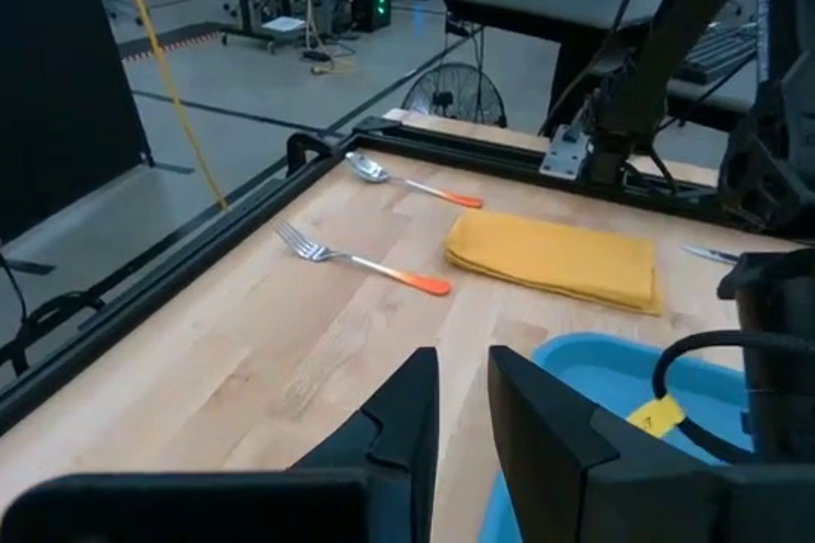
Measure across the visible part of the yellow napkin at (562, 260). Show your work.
Physical size ≈ 23.1 cm
Edge pixels: (447, 239), (655, 278)
Apparent size = √((655 - 447)² + (278 - 239)²) = 212 px
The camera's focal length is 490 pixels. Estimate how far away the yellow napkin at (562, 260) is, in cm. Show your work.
Depth = focal length · physical size / apparent size = 490 · 23.1 / 212 = 53.4 cm
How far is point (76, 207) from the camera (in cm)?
239.4
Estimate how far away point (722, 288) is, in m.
0.251
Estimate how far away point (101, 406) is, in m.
0.387
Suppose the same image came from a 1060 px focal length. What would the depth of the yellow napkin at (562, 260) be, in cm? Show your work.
Depth = focal length · physical size / apparent size = 1060 · 23.1 / 212 = 115.5 cm
